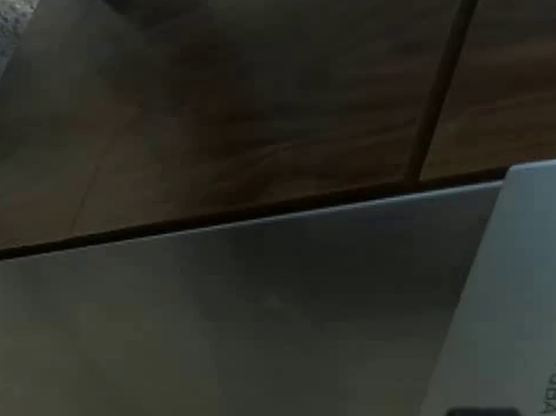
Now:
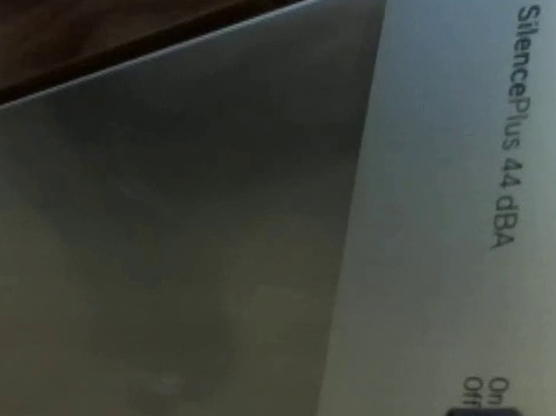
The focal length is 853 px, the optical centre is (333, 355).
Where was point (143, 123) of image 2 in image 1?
[293, 265]
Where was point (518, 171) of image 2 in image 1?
out of view
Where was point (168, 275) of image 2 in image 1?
[288, 390]
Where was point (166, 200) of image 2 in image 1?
[299, 329]
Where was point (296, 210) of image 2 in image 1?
[397, 356]
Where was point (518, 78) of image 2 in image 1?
out of view
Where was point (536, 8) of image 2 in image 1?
out of view
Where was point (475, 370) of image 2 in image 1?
out of view
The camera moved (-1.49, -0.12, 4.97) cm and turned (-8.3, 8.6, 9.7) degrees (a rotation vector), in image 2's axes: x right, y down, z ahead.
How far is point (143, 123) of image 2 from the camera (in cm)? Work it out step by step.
Match in image 1: (293, 265)
Lens distortion: small
Without the rotation = (293, 265) rotated by (8.3, -8.6, -9.7) degrees = (134, 154)
Shift in y = 154 - 123 = 31 px
Pixels from centre = 154 - 355 = -201 px
Depth = (focal length * move down - pixels from centre * move ahead) / shift = (853 * (-0.12) - (-201) * 4.97) / 31 = (-102.36 - (-998.97)) / 31 = 896.61 / 31 = 28.9 cm
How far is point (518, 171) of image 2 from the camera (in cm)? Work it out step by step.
Match in image 1: out of view, so can't triangulate
Depth by eye ~ 19.2 cm
